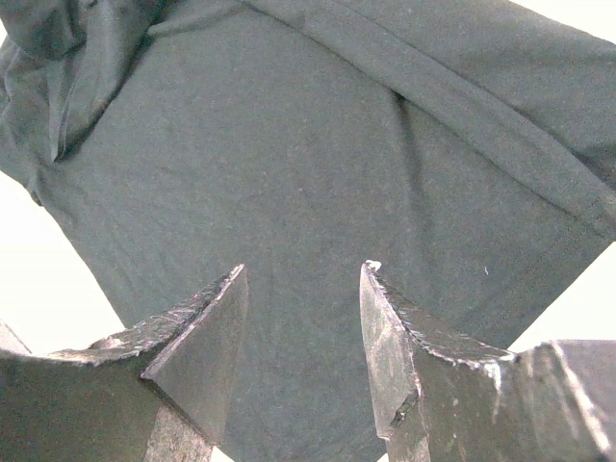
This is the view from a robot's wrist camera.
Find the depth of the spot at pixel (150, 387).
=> It's roughly 0.065 m from the lens.
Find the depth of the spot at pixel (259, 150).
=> It's roughly 0.316 m from the lens.
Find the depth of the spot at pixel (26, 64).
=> It's roughly 0.447 m from the lens.
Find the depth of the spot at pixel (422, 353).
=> It's roughly 0.067 m from the lens.
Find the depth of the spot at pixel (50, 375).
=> It's roughly 0.044 m from the lens.
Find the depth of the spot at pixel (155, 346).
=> It's roughly 0.073 m from the lens.
